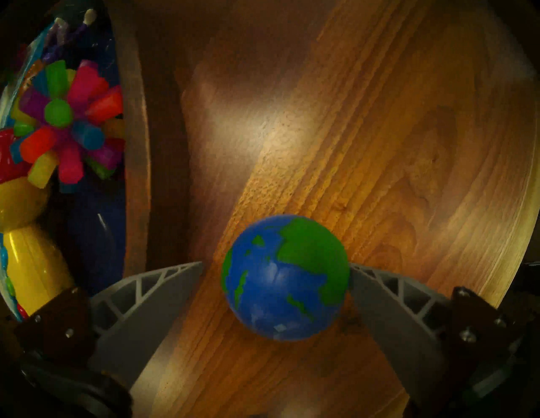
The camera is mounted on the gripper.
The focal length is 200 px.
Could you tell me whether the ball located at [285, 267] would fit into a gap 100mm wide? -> Yep
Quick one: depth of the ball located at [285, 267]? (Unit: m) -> Around 0.077m.
